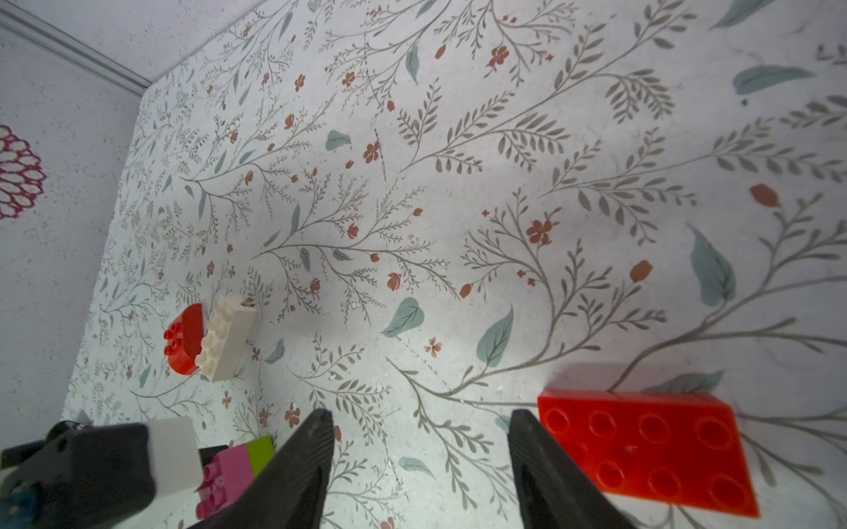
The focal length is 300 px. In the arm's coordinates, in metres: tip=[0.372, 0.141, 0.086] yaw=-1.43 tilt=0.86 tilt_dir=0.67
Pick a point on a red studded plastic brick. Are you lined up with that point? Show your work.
Red studded plastic brick: at (657, 447)
Where the gripper would land, going straight down: (492, 393)
Offset right in the picture ~ 0.065 m
Offset up in the picture ~ -0.008 m
Picture right, in the arm's axes = (cos(yaw), sin(yaw)) = (cos(-1.43), sin(-1.43)) = (0.140, -0.990)
Picture up, in the arm's axes = (-sin(yaw), cos(yaw)) = (0.990, 0.140)
Move = offset right * picture right + offset up * picture up = 0.065 * (0.140, -0.990) + (-0.008) * (0.990, 0.140) = (0.001, -0.065) m
Target = tip + move = (0.372, 0.141) + (0.001, -0.065) = (0.373, 0.076) m
Distance to move = sqrt(0.001**2 + (-0.065)**2) = 0.065 m
Lined up (within 0.02 m)? 0.065 >= 0.02, so no
